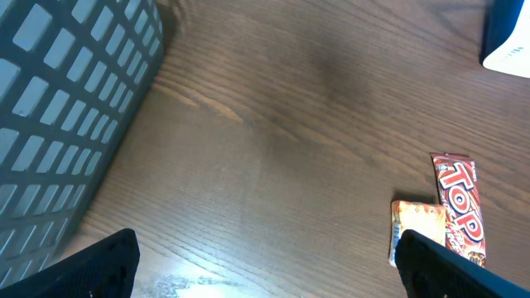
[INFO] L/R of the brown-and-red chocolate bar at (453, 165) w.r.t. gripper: Right
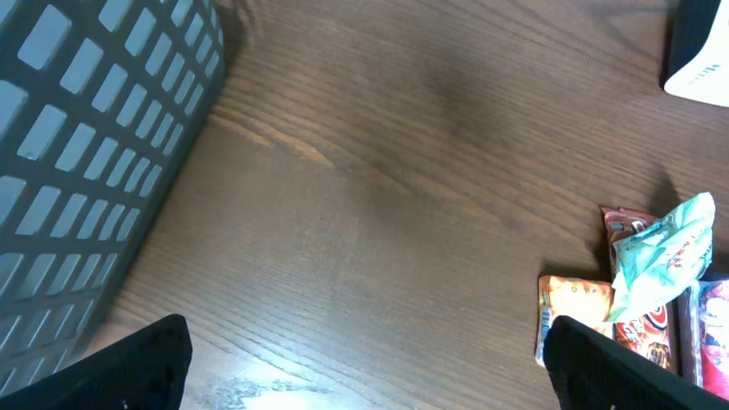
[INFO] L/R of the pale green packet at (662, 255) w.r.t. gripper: Right
